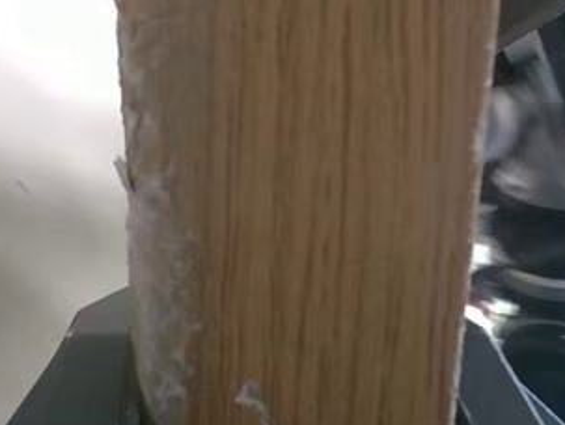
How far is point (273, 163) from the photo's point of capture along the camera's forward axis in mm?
55

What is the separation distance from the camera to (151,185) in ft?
0.186

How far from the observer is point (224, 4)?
0.175ft

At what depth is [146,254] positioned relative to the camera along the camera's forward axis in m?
0.058

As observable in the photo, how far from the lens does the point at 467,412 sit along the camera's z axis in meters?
0.066

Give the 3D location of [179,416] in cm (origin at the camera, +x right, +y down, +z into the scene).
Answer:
(-0.8, 1.7, 5.9)

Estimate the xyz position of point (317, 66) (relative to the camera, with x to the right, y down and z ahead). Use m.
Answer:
(0.002, -0.011, 0.055)

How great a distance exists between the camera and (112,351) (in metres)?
0.069

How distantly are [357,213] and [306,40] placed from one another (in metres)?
0.013

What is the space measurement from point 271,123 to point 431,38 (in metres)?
0.013

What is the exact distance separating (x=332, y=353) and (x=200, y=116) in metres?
0.021

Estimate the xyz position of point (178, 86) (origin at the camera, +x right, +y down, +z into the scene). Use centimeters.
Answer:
(-0.8, -0.9, 5.5)

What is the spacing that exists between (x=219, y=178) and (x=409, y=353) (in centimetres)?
2.1

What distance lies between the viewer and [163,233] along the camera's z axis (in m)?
0.057

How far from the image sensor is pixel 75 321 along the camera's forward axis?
74 millimetres

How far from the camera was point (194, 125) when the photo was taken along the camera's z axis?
0.179 feet
